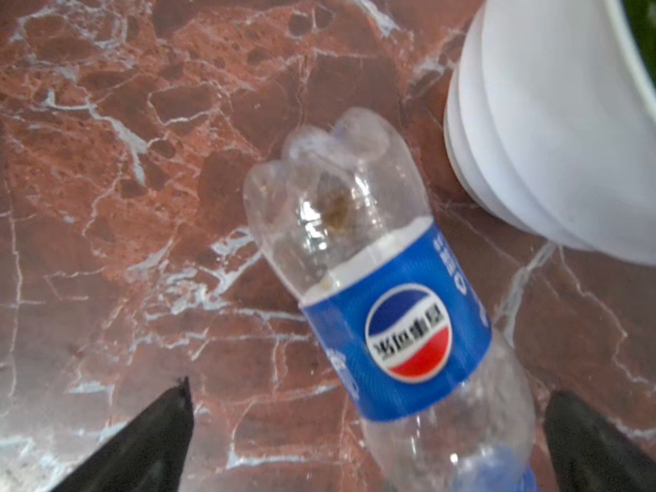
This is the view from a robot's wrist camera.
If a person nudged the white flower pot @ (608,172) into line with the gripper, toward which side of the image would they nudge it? Left.
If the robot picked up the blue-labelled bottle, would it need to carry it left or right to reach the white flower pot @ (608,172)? Right.
